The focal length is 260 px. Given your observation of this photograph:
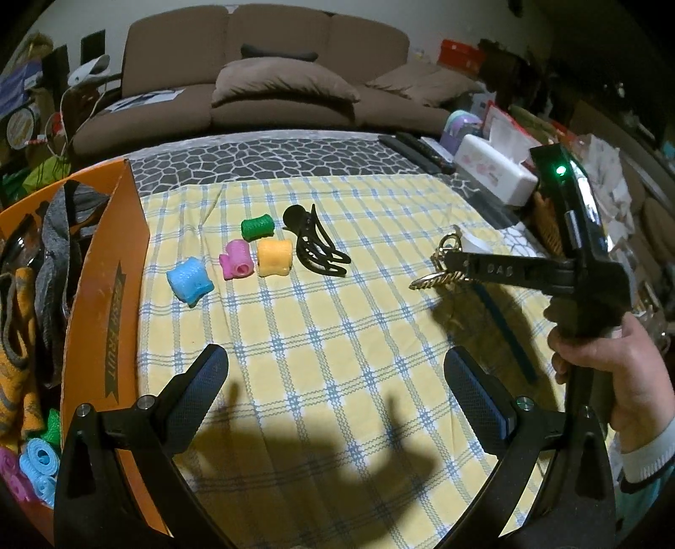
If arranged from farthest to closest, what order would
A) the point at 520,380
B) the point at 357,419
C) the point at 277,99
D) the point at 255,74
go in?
the point at 277,99 > the point at 255,74 > the point at 520,380 > the point at 357,419

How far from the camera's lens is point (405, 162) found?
46.3 cm

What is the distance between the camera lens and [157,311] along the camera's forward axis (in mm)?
176

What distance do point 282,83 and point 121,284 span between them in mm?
861

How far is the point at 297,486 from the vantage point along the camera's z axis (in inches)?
4.64

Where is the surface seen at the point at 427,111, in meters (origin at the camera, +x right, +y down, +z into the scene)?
(0.456, -0.794, 1.056)

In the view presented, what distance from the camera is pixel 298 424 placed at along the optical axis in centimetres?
14.7

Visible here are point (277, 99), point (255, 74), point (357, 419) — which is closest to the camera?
point (357, 419)

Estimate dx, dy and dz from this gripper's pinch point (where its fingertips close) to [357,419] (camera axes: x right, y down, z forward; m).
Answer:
(0.015, 0.065, 0.026)

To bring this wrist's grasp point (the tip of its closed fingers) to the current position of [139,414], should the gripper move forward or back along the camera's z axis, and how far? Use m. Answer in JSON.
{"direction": "back", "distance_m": 0.076}

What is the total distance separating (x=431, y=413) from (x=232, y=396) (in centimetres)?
14.2

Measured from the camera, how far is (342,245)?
271 mm

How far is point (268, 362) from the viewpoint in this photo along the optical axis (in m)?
0.174

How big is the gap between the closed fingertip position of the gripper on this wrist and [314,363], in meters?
0.060

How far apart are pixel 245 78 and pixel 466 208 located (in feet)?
2.632

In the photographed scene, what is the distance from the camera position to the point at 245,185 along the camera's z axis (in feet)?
1.038

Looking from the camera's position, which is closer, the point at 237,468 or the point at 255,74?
the point at 237,468

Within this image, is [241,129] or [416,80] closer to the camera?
[241,129]

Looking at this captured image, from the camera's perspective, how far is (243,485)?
110 millimetres

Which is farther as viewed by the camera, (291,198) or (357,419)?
(291,198)

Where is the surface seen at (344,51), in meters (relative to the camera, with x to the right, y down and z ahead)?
(0.050, -1.293, 1.124)

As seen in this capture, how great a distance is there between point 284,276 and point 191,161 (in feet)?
0.955

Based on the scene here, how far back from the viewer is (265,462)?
12.5cm

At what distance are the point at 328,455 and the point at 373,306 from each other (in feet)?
0.426

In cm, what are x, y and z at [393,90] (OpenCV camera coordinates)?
(31.9, -99.3, 115.0)

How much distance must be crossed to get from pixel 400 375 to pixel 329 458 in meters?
0.082

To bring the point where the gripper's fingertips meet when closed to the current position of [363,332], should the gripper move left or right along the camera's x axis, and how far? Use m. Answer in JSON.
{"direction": "right", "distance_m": 0.022}
